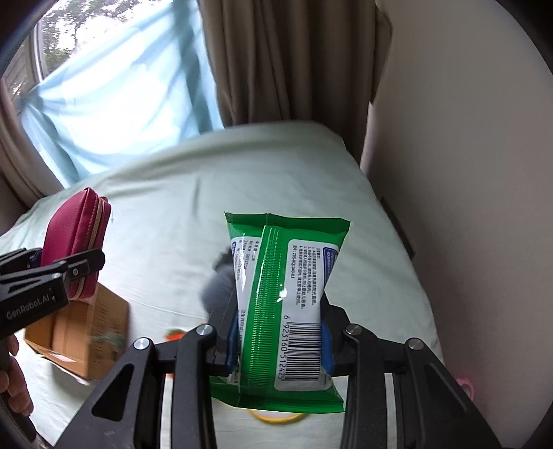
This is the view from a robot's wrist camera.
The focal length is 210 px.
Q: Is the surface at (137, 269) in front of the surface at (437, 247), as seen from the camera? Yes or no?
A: Yes.
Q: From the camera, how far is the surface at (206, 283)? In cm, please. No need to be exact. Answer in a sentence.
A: The surface at (206, 283) sits about 35 centimeters away.
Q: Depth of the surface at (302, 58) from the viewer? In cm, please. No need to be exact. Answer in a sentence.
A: The surface at (302, 58) sits about 50 centimeters away.
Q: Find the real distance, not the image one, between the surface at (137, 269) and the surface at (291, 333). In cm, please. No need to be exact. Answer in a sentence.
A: The distance is about 41 centimeters.
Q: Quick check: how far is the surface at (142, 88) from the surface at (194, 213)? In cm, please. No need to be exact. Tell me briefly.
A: roughly 70 centimeters
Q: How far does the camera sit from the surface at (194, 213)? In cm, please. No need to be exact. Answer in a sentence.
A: The surface at (194, 213) sits about 44 centimeters away.
